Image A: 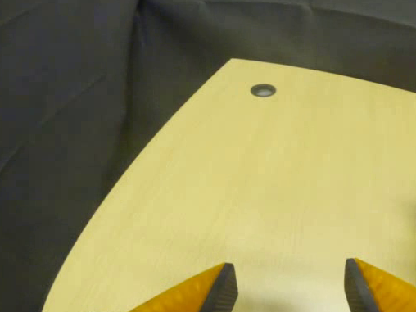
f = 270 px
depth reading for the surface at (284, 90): 0.580 metres
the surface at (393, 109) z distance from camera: 0.488 metres
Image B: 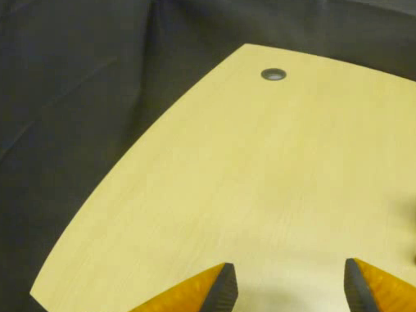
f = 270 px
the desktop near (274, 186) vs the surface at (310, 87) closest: The desktop near (274, 186)
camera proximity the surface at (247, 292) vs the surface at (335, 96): The surface at (247, 292)
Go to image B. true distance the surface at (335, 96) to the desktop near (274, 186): 0.284 metres
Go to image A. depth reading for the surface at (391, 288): 0.085 metres
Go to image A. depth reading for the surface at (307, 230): 0.337 metres
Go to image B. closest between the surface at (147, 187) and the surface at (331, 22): The surface at (147, 187)
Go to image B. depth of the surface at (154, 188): 0.415 metres
